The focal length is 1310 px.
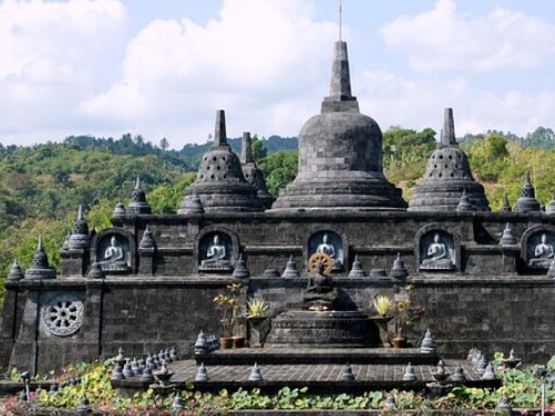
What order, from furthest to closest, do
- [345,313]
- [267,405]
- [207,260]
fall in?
[207,260] → [345,313] → [267,405]

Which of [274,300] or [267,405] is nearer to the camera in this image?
[267,405]

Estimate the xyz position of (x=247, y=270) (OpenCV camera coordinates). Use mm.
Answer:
(-918, 1923, 40247)

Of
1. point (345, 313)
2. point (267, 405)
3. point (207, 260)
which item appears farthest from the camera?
point (207, 260)

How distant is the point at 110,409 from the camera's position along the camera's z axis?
27550mm

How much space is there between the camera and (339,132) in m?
45.5

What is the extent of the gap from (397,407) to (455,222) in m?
15.9

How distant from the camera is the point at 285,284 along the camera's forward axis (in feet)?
129

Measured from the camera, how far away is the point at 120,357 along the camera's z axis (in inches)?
1469

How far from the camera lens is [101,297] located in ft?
133

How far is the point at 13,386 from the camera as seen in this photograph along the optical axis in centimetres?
3767

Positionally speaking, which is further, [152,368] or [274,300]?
[274,300]

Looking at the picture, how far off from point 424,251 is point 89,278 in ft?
34.6

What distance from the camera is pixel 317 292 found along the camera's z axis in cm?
3655

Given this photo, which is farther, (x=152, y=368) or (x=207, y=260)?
(x=207, y=260)

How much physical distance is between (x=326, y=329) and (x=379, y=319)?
8.45ft

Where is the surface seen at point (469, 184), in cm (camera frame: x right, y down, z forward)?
(686, -85, 4666)

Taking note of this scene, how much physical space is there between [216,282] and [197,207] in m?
5.35

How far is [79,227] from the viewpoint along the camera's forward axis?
149 feet

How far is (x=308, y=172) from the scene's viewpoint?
45803 millimetres

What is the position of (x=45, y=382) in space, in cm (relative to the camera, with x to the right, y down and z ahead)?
(-658, 496, 3748)

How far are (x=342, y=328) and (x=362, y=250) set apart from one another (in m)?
7.66

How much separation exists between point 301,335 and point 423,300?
571 centimetres
